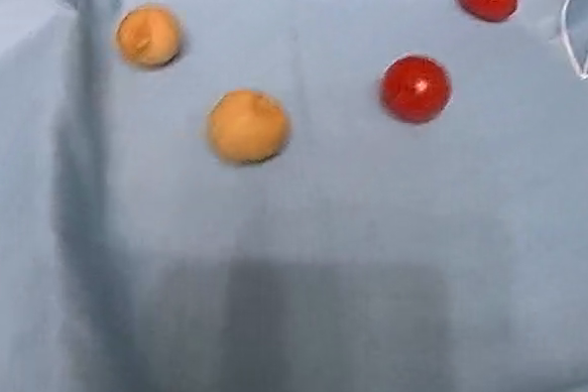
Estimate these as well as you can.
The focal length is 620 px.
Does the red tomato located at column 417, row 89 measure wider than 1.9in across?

No.

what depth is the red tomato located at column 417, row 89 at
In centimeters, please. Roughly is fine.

About 23cm.

